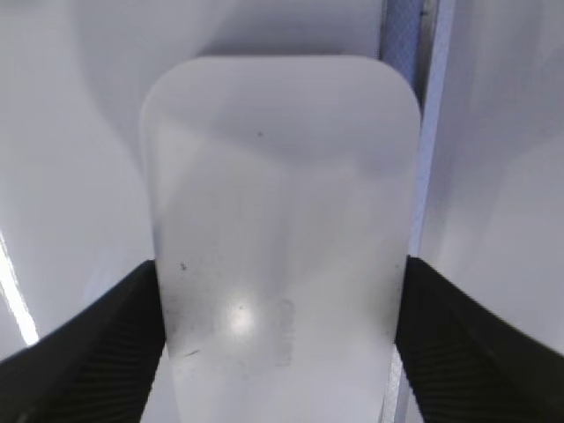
1. Depth to the eraser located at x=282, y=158, please.
I'd estimate 9.5cm.
2. Gripper needs to face the eraser. What's the shift across and up/down?
Move 0.1cm right and 4.1cm up.
